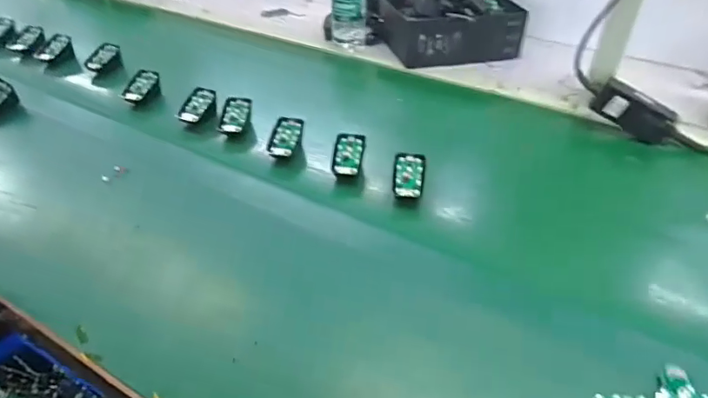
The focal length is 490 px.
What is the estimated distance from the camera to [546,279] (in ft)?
3.541

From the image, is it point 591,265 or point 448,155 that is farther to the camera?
point 448,155

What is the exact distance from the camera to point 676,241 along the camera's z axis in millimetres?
954

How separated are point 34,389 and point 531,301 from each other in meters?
0.951

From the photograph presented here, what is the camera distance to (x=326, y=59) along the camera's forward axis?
44.77 inches

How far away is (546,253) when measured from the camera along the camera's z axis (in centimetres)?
108.1

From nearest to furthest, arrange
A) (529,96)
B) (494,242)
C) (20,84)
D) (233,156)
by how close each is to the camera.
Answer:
(233,156), (529,96), (20,84), (494,242)

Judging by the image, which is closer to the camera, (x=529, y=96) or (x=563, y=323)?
(x=529, y=96)

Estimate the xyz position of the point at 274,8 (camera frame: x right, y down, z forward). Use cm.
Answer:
(-19.4, -46.5, 118.3)

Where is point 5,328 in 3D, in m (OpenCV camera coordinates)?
(-0.422, 0.156, 0.588)

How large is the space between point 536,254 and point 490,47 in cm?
47.4

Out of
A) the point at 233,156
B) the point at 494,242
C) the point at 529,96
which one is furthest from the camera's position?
the point at 494,242

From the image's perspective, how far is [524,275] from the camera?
1.122m

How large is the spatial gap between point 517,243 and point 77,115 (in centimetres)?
94.5

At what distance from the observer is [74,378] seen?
57.4 cm

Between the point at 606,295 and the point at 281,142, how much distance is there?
767 mm

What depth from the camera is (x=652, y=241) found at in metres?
0.971

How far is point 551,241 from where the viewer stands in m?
1.072

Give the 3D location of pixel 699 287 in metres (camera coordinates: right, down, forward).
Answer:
(0.686, 0.175, 0.964)

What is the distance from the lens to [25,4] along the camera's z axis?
1.436 meters

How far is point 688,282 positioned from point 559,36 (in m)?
0.569

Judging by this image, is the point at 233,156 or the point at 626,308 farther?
the point at 626,308

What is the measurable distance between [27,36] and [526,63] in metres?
1.019
